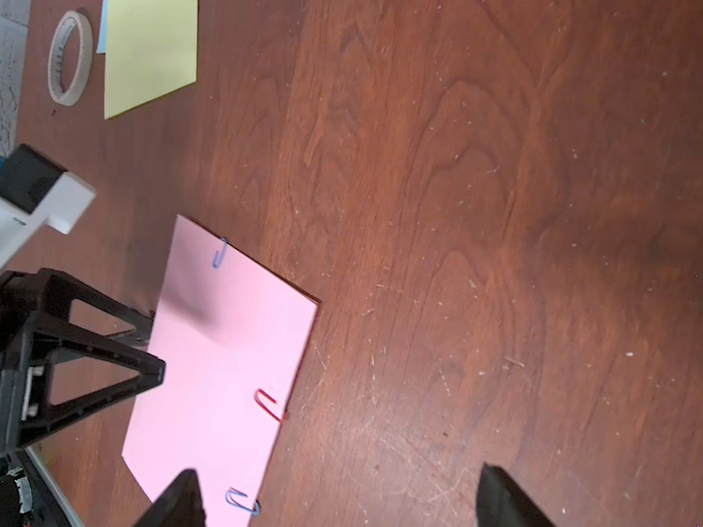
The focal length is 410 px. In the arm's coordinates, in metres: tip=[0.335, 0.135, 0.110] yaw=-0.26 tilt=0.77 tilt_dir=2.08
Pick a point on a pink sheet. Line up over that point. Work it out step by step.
Pink sheet: pixel (233, 320)
Where the gripper would land: (474, 397)
Gap right in the picture ≈ -0.161 m
Gap up in the picture ≈ 0.025 m
Picture right, in the arm's axes = (cos(yaw), sin(yaw)) = (cos(-0.26), sin(-0.26)) = (0.966, -0.257)
Picture up, in the arm's axes = (-sin(yaw), cos(yaw)) = (0.257, 0.966)
Move = gap right × picture right + gap up × picture up = -0.161 × (0.966, -0.257) + 0.025 × (0.257, 0.966) = (-0.149, 0.066) m
Goal = tip + move = (0.335, 0.135) + (-0.149, 0.066) = (0.186, 0.201) m
Length of the move = √((-0.149)² + 0.066²) = 0.163 m
Lined up to begin with (within 0.02 m)? 0.163 ≥ 0.02, so no
